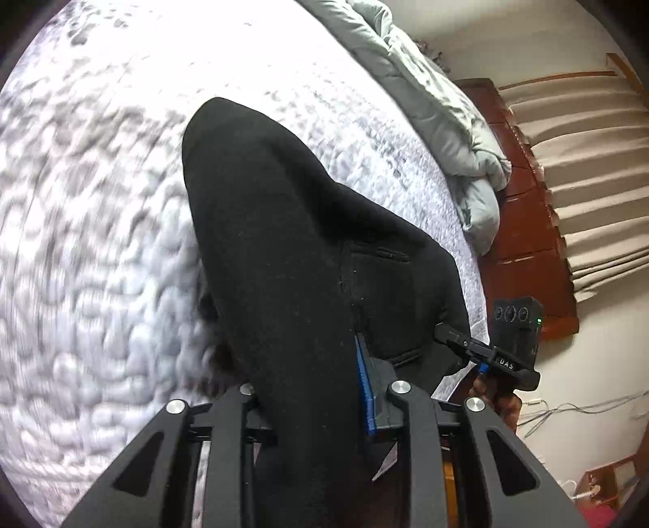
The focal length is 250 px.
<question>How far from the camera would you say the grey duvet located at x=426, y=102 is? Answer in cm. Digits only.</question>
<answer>66.9</answer>
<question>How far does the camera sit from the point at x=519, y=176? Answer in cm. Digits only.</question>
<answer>100.4</answer>
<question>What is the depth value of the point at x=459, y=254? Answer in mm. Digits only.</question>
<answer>733</answer>
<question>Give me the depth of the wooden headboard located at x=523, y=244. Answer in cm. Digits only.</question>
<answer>100.1</answer>
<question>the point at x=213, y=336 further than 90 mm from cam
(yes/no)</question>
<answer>Yes.</answer>
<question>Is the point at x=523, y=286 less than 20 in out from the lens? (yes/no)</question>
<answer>No.</answer>
